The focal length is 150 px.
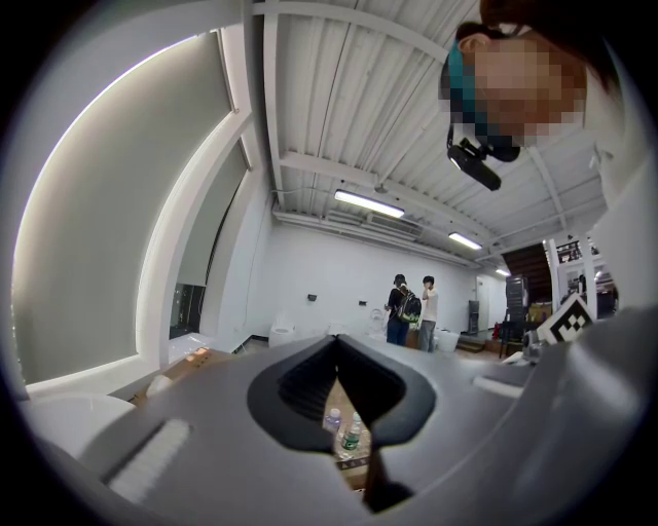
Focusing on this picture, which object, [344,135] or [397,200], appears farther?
[397,200]

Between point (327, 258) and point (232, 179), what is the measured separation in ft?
7.203

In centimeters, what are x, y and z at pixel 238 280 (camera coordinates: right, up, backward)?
(-116.1, -24.0, -174.1)

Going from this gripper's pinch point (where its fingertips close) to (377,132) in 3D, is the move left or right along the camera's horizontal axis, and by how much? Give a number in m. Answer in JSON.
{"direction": "right", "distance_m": 0.496}

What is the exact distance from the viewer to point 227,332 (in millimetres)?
1546

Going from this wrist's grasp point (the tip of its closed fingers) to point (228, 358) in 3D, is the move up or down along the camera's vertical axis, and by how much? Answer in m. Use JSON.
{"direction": "down", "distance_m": 0.597}

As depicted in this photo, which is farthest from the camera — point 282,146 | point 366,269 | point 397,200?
point 366,269

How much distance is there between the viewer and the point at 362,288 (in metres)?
3.212

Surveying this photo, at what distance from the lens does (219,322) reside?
53.07 inches

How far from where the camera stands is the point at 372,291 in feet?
10.643

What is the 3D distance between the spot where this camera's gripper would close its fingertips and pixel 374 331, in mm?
3251

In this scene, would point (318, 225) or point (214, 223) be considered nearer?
point (214, 223)

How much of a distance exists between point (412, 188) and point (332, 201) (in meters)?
1.403

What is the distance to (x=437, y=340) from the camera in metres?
3.075

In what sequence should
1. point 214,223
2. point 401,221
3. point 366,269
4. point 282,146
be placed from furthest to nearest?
point 366,269
point 401,221
point 282,146
point 214,223

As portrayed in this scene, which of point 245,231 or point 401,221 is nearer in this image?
point 245,231

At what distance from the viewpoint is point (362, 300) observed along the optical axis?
316.1 cm

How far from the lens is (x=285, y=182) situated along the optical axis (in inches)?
92.29

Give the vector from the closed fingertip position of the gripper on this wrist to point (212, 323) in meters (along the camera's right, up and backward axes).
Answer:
(-1.240, -0.582, -1.193)

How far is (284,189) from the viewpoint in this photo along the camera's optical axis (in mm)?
2497

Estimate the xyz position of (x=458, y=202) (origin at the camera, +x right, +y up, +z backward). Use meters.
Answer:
(2.116, 0.990, -2.086)

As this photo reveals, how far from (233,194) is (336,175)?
1.288 m

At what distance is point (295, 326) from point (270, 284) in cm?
92.5

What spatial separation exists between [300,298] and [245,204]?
1.941m

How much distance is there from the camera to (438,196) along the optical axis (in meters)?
2.103

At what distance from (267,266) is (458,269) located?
5.191 m

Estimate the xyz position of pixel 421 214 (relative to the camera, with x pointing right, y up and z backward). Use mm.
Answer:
(1693, 905, -2643)
